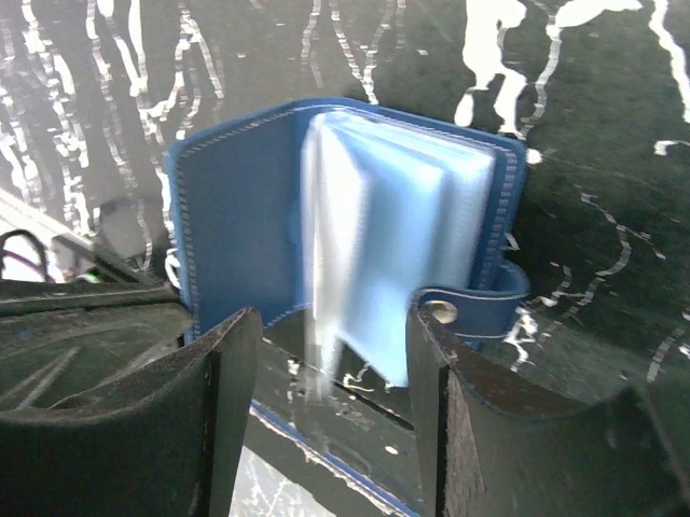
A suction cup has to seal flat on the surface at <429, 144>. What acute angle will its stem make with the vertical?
~49 degrees
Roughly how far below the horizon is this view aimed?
~44 degrees
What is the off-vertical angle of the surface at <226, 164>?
~10 degrees
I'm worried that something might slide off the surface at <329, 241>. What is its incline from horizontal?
~9 degrees
